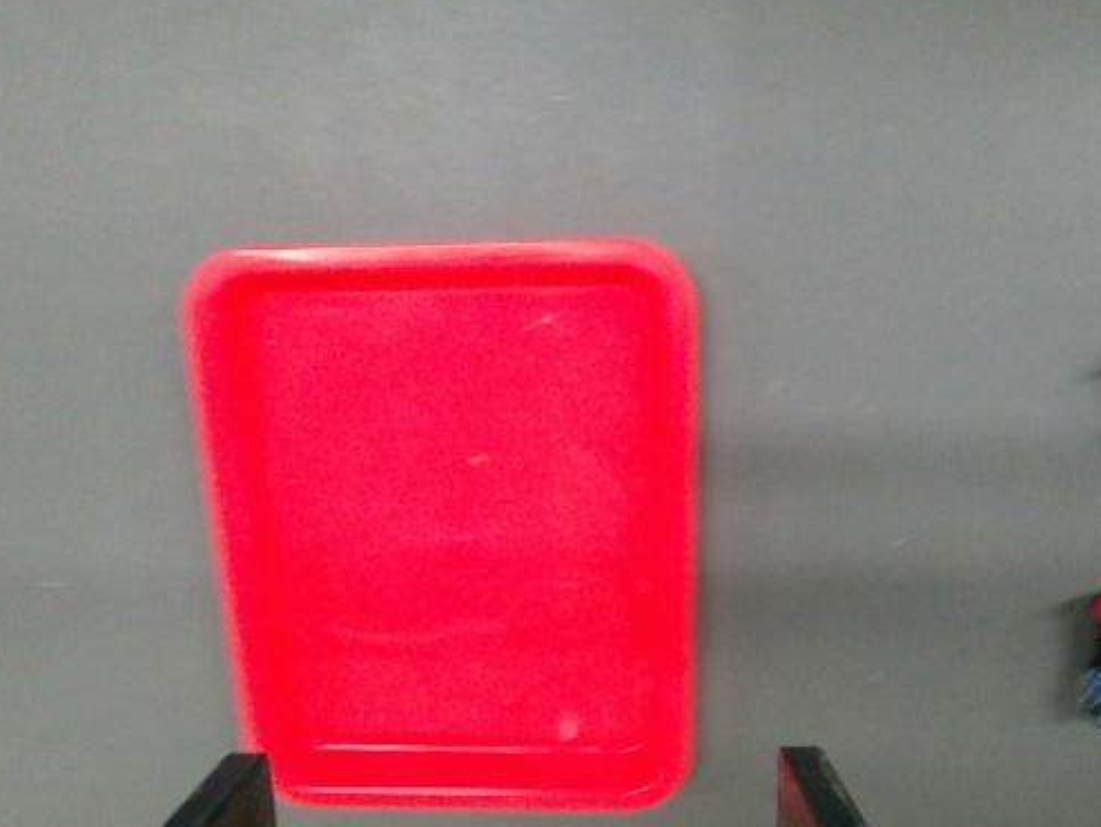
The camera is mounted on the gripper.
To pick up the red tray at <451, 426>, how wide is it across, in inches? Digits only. 10.7
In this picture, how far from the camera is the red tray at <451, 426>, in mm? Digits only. 489
